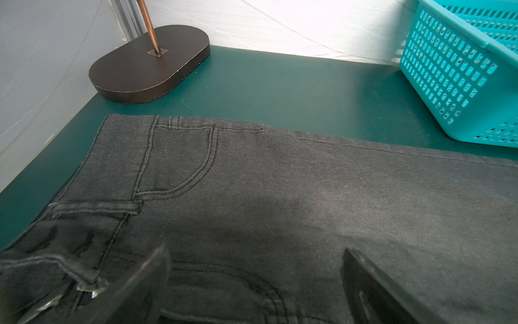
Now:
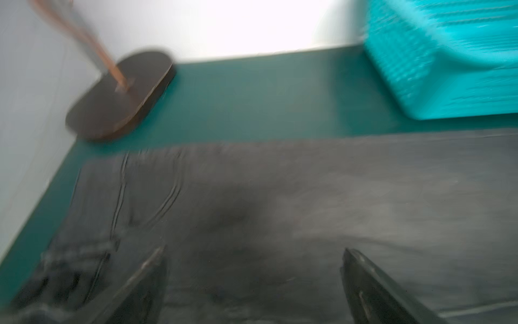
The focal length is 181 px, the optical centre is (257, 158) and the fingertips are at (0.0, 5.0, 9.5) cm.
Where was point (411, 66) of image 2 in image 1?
[465, 83]
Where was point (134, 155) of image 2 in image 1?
[165, 119]
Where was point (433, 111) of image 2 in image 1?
[477, 133]
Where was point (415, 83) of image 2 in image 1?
[468, 101]
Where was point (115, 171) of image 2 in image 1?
[143, 130]
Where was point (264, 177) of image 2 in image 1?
[305, 166]
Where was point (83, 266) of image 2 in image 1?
[99, 222]
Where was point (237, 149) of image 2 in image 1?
[277, 134]
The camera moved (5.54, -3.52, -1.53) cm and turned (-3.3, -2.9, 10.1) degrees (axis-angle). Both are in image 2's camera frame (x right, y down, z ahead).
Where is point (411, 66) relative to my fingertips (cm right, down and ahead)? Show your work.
Match in image 1: (465, 83)
Lens distortion: small
Without the rotation = (465, 83) rotated by (3.3, 2.9, -10.1) degrees = (476, 25)
Parallax in x = 476 - 411 = 65 px
Pixels from centre = 476 - 257 = 219 px
Depth = (focal length × move right - pixels from centre × move ahead) / parallax = (181 × 5.54 - 219 × (-1.53)) / 65 = (1002.74 - (-335.07)) / 65 = 1337.81 / 65 = 20.6 cm
Right of the camera ≈ 17.6 cm
Down from the camera ≈ -9.8 cm
Offset = (right, down, depth) - fingertips = (17.6, -9.8, 20.6) - (0.0, 5.0, 9.5) = (17.6, -14.8, 11.1) cm
Would closing now pinch that exact spot? no
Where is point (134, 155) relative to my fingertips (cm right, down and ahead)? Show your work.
Match in image 1: (165, 119)
Lens distortion: small
Without the rotation = (165, 119) rotated by (3.3, 2.9, -10.1) degrees = (169, 125)
Parallax in x = 169 - 134 = 35 px
Pixels from centre = 169 - 257 = -88 px
Depth = (focal length × move right - pixels from centre × move ahead) / parallax = (181 × 5.54 - (-88) × (-1.53)) / 35 = (1002.74 - 134.64) / 35 = 868.1 / 35 = 24.8 cm
Right of the camera = (x - centre x) × depth / focal length = (134 - 257) × 24.8 / 181 = -16.9 cm
Down from the camera = (y - centre y) × depth / focal length = (155 - 158) × 24.8 / 181 = -0.4 cm
Offset = (right, down, depth) - fingertips = (-16.9, -0.4, 24.8) - (0.0, 5.0, 9.5) = (-16.9, -5.4, 15.3) cm
Would closing now pinch that exact spot? no
